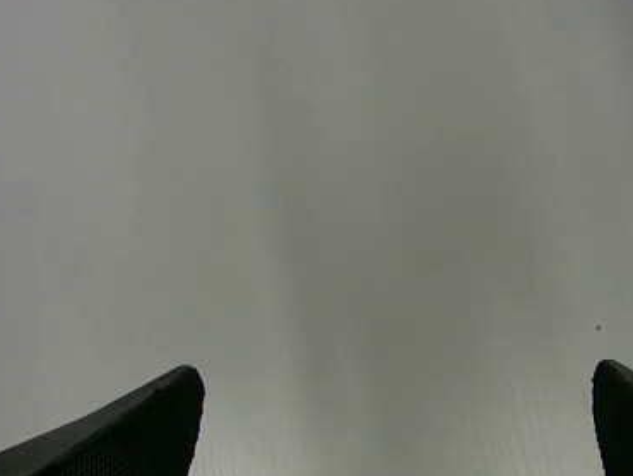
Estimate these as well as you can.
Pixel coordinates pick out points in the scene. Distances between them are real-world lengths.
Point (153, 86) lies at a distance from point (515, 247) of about 23.4 centimeters.
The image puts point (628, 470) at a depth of 11.6 centimeters.
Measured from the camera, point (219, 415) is 37.4 centimeters away.
